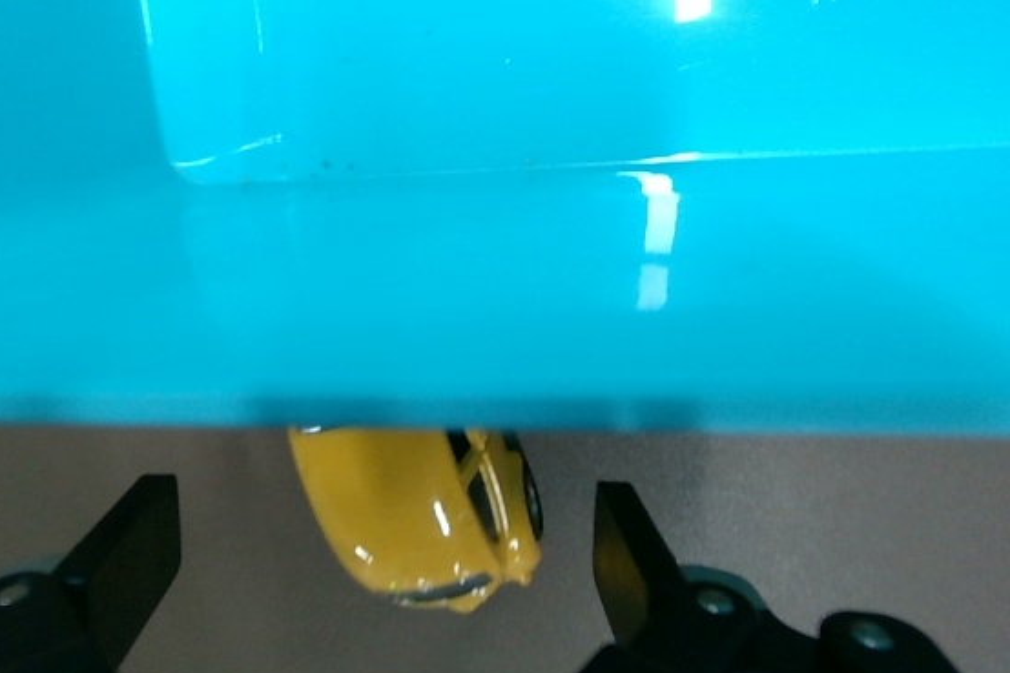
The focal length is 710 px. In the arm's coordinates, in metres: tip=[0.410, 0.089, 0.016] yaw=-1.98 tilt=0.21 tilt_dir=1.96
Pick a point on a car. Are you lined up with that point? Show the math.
Car: pixel (422, 517)
Going straight down, the gripper lands at: (387, 521)
Error right in the image: about 0.008 m
Error up in the image: about 0.006 m
Image right, in the arm's axes = (cos(yaw), sin(yaw)) = (cos(-1.98), sin(-1.98)) = (-0.398, -0.917)
Image up, in the arm's axes = (-sin(yaw), cos(yaw)) = (0.917, -0.398)
Move = error right * image right + error up * image up = 0.008 * (-0.398, -0.917) + 0.006 * (0.917, -0.398) = (0.002, -0.010) m
New position = tip + move = (0.410, 0.089) + (0.002, -0.010) = (0.412, 0.079) m
Length of the move = sqrt(0.002^2 + (-0.010)^2) = 0.010 m
Lined up (within 0.02 m)? 0.010 < 0.02, so yes
